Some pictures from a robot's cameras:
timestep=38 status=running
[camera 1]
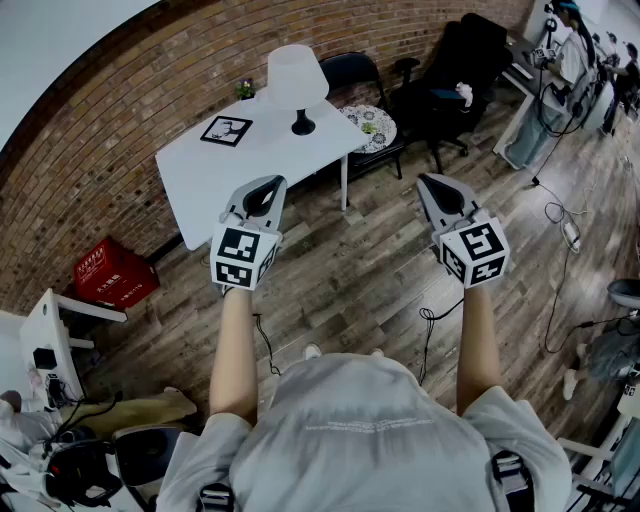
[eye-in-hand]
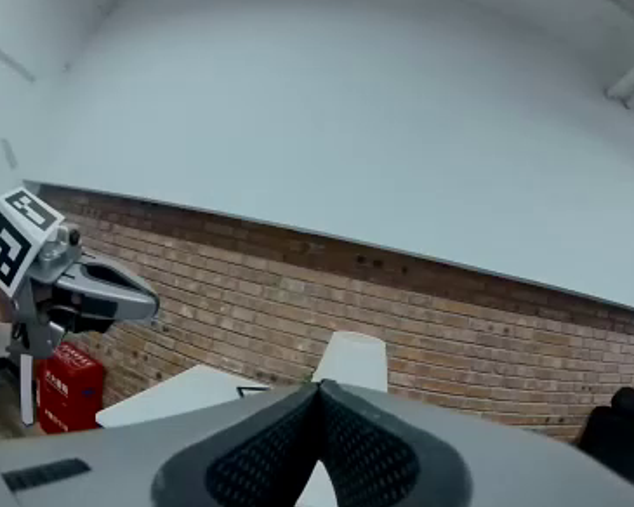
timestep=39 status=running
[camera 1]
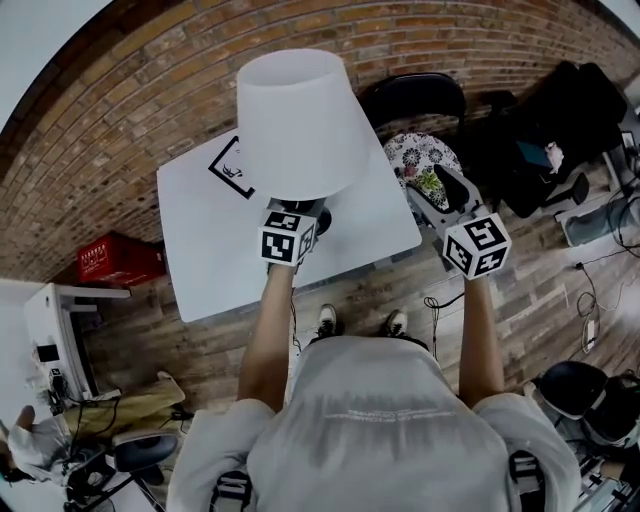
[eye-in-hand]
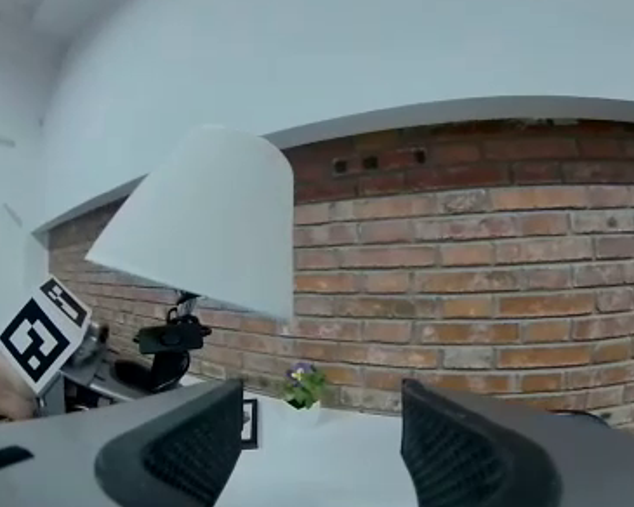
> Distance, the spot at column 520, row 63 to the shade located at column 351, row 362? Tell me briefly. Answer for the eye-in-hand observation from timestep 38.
Just about 167 centimeters.
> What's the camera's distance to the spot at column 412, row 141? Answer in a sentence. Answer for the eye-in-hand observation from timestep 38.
The camera is 98 centimeters from the spot at column 412, row 141.
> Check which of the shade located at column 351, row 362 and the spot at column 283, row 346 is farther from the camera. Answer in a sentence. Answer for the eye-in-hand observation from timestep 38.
My answer is the spot at column 283, row 346.
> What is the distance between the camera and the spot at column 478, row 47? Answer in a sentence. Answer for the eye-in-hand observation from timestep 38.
It's roughly 101 centimeters from the lens.
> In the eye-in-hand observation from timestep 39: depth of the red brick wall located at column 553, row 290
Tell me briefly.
Estimated at 44 centimeters.
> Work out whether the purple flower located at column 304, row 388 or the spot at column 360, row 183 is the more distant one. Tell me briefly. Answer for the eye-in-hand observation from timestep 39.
The spot at column 360, row 183.
